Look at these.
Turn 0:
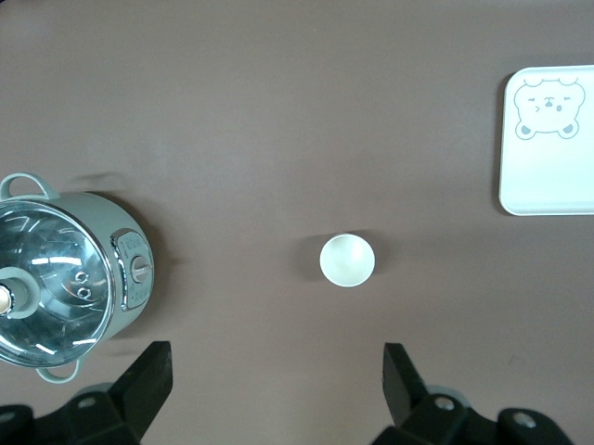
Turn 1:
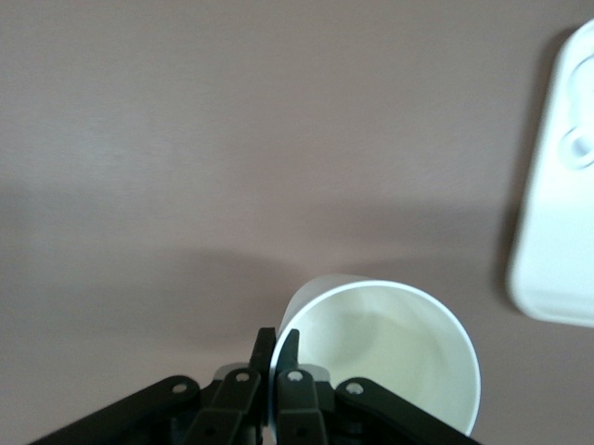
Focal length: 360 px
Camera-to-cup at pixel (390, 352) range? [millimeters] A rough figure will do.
Around 198 millimetres.
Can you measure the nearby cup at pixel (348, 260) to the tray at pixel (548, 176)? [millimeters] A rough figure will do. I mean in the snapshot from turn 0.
It comes to 337 millimetres.
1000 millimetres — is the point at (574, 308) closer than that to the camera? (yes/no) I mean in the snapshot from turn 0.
Yes.
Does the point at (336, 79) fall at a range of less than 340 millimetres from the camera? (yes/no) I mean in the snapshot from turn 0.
No.
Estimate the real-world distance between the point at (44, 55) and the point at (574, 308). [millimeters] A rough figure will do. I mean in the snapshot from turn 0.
Somewhere around 960 millimetres.
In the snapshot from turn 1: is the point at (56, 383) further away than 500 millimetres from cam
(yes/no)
No.
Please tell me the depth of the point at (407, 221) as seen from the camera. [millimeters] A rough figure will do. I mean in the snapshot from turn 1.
About 270 millimetres.
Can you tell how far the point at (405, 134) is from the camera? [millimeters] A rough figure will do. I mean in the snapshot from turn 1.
Around 263 millimetres.
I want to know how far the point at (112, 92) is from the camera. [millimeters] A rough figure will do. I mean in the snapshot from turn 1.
Roughly 247 millimetres.
